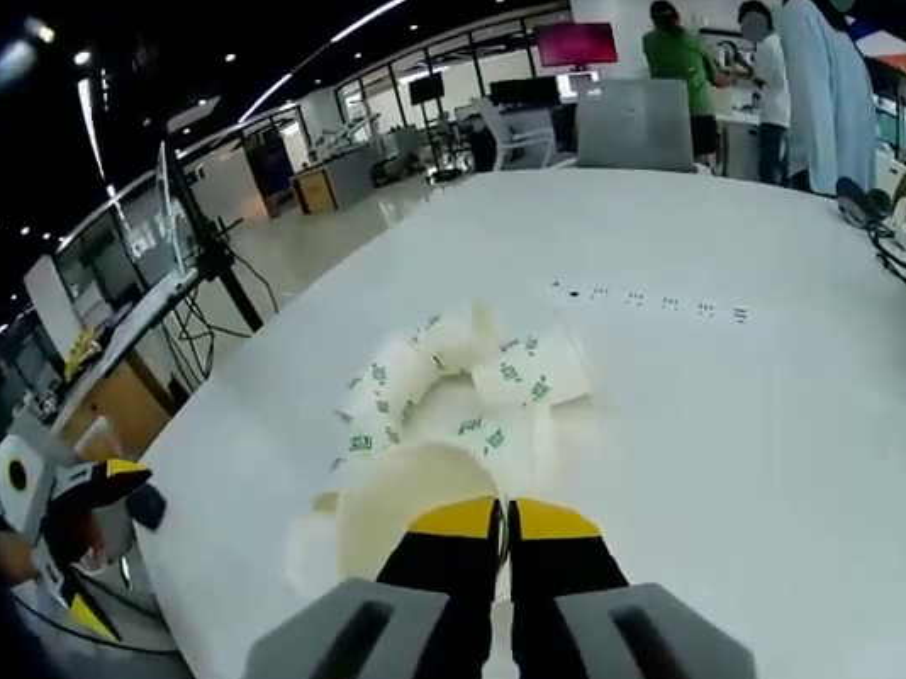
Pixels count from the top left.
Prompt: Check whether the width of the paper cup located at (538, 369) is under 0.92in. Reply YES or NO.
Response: NO

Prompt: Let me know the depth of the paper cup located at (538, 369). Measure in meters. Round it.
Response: 0.27m.

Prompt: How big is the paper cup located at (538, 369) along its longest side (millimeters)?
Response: Looks like 81mm.

